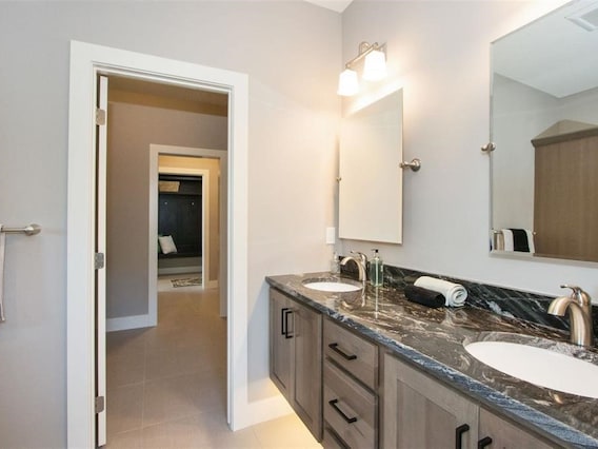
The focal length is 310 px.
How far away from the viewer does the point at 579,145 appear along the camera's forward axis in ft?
3.30

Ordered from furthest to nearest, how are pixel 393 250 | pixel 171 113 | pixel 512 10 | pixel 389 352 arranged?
pixel 171 113, pixel 393 250, pixel 512 10, pixel 389 352

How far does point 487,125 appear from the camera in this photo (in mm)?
1300

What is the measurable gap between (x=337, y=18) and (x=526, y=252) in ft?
6.80

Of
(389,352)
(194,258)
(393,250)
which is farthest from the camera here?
(194,258)

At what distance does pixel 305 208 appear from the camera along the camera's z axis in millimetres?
2201

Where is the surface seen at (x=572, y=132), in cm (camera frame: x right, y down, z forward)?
(93, -31, 102)

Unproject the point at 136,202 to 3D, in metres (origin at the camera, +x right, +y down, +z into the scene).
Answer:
(-1.94, -0.26, 3.83)

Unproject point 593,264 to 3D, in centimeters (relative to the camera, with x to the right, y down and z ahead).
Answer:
(95, 13, 97)

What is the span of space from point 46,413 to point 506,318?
2.21 meters

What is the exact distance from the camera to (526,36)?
116 cm

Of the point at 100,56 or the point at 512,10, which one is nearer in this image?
the point at 512,10

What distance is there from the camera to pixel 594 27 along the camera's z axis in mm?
993

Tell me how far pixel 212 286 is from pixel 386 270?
16.0 feet

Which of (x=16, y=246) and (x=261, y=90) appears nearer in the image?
(x=16, y=246)

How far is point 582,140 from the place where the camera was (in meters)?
1.00

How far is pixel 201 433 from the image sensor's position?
1.93 meters

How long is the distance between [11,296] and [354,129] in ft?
6.96

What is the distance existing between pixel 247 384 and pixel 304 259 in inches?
34.4

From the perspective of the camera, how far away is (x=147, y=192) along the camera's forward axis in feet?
12.7

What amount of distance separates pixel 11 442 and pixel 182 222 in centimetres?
642

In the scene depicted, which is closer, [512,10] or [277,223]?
[512,10]

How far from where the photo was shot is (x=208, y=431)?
1949 mm
